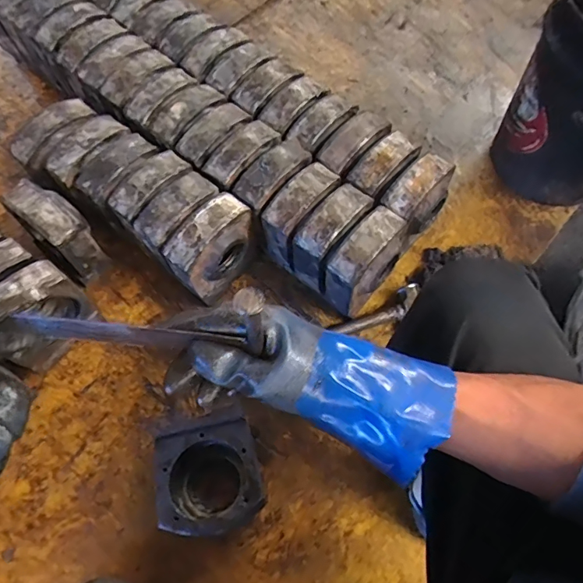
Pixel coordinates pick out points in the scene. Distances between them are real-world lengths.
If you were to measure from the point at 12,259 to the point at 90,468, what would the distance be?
1.269ft

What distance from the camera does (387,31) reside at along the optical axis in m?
1.37

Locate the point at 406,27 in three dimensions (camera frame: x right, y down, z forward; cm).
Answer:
(35.1, -80.3, 140.0)

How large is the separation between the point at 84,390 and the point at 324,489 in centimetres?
48.3

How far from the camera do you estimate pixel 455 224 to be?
1037 mm

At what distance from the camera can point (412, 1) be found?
1.47 metres

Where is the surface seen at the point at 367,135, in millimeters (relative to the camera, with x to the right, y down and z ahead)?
(149, -306, 898)

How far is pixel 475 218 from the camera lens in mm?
1053

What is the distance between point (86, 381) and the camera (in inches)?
34.55

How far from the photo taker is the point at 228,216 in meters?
0.81

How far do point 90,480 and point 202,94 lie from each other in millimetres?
764

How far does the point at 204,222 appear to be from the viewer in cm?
79.0

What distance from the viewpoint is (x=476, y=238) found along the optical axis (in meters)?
1.03

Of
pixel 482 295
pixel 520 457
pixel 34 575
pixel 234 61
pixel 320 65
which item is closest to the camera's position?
pixel 520 457

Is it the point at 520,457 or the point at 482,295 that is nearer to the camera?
the point at 520,457

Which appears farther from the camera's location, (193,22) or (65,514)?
(193,22)

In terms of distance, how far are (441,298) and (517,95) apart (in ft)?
2.82

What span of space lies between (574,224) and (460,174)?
0.28 meters

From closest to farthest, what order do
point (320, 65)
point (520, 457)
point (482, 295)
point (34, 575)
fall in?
point (520, 457) → point (482, 295) → point (34, 575) → point (320, 65)

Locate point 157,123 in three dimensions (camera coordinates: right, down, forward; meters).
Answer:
(-0.264, -0.331, 0.912)

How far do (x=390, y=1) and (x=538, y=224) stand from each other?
0.89 metres

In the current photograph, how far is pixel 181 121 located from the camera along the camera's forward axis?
90.4 centimetres

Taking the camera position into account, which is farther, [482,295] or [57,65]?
[57,65]
